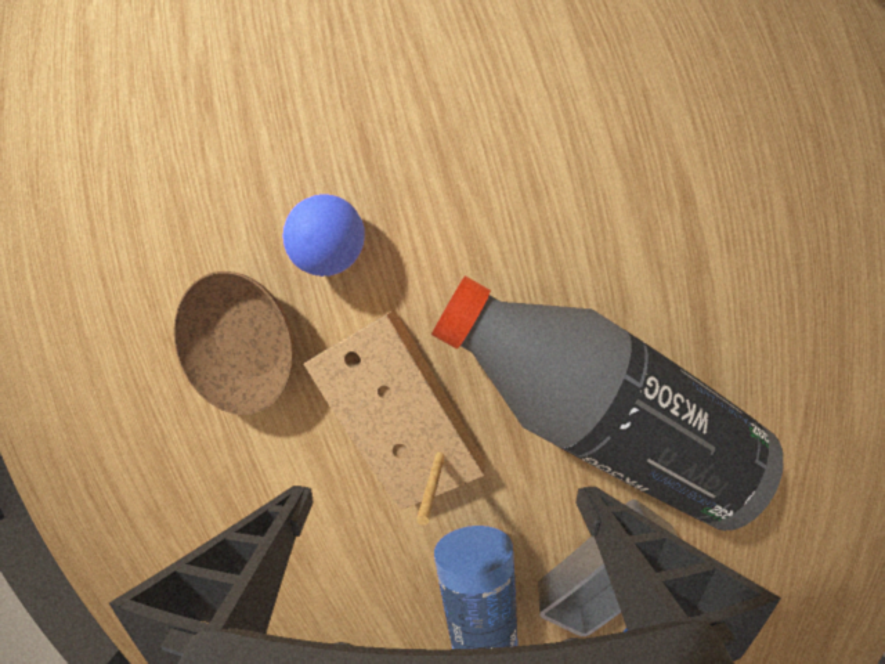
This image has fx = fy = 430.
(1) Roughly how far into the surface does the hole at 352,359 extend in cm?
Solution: 1.3 centimeters
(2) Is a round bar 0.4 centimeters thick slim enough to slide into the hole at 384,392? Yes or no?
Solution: yes
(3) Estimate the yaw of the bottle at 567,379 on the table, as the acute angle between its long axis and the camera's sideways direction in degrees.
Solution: 29 deg
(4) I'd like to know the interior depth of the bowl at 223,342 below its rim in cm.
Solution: 2.1 centimeters
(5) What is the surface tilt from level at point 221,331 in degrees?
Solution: 1 deg
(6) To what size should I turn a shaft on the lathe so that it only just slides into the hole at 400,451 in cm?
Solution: 0.9 centimeters
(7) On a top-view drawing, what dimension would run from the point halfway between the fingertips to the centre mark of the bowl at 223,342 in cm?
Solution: 13.1 centimeters
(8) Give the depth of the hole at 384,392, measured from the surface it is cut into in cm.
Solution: 0.4 centimeters
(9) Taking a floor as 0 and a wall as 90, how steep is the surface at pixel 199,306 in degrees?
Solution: 50 deg
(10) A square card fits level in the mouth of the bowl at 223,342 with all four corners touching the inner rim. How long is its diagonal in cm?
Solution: 7.9 centimeters
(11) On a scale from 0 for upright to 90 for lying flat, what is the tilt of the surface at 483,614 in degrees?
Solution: 79 deg
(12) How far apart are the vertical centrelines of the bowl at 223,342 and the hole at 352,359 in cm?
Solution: 7.2 centimeters
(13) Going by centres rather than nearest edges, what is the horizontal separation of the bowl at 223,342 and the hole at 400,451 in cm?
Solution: 11.0 centimeters
